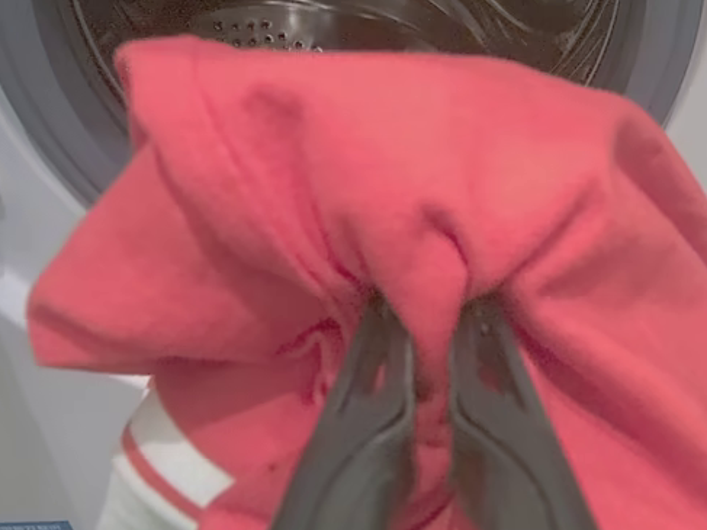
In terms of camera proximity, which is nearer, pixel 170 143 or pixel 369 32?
pixel 170 143

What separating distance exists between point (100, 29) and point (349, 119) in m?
0.308

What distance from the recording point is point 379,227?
0.090m

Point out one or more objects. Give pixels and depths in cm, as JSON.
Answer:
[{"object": "red garment", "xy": [458, 208], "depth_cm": 9.0}]

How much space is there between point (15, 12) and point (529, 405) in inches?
12.81

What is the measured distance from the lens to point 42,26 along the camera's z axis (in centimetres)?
33.7

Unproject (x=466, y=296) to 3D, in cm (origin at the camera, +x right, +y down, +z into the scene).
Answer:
(1.5, 0.4, 9.5)

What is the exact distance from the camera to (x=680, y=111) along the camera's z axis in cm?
34.5

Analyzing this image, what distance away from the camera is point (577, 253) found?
0.099m

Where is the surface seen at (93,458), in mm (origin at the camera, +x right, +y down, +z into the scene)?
(-169, 126, 502)

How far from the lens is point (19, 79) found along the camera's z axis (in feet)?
1.142

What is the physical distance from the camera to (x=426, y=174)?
9.0 cm

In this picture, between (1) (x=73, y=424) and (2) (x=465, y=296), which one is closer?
(2) (x=465, y=296)

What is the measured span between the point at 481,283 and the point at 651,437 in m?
0.036

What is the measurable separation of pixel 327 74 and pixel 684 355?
2.86 inches

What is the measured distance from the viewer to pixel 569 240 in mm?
99

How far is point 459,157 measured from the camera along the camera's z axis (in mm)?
93

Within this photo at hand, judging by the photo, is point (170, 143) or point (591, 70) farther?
point (591, 70)
